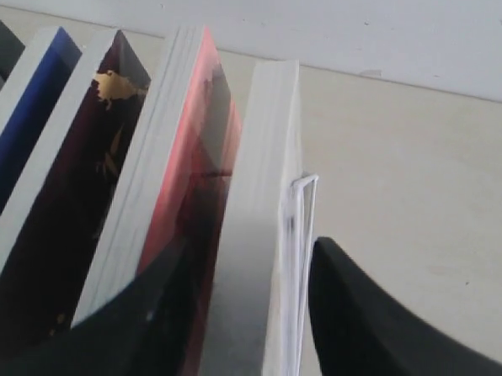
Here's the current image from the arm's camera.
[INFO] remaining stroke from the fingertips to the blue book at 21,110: 6.6 centimeters
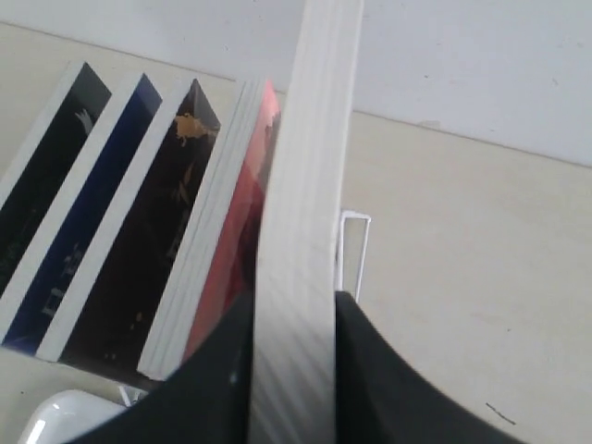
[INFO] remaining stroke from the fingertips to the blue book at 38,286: 6.2 centimeters
